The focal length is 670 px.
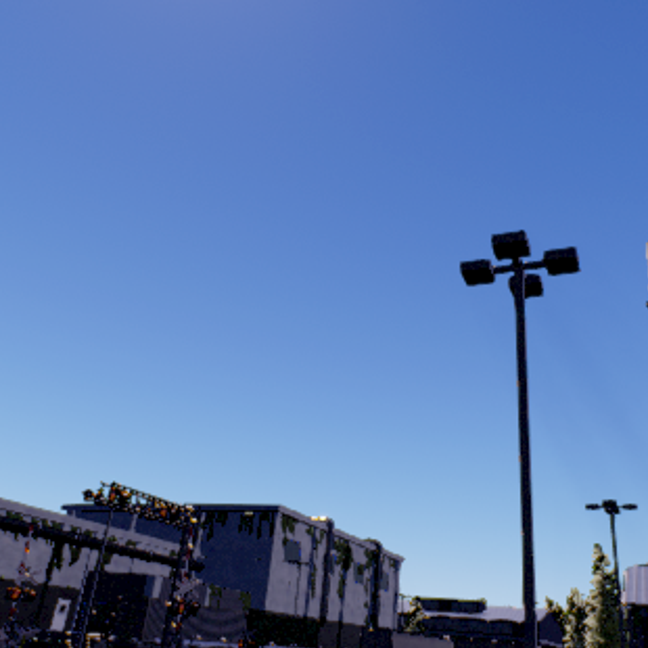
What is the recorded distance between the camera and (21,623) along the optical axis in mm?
53578

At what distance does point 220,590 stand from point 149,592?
415 inches

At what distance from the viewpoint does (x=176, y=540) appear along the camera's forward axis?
8012cm

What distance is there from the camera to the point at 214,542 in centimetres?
7780

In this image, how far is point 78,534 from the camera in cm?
6158

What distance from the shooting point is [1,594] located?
184 ft

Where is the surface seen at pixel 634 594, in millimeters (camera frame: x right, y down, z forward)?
(16787, 14603, 35439)

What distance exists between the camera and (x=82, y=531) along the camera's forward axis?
63677mm

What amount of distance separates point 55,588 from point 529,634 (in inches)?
2307

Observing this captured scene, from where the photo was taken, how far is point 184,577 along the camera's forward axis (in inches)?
1469

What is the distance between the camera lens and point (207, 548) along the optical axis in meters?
77.8

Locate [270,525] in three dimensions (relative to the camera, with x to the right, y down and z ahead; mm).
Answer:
(-5654, 22411, 74947)

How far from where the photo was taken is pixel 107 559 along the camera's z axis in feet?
217

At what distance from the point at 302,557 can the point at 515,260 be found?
7292 cm

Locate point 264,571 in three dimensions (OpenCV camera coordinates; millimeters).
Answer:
(-6168, 26735, 72998)
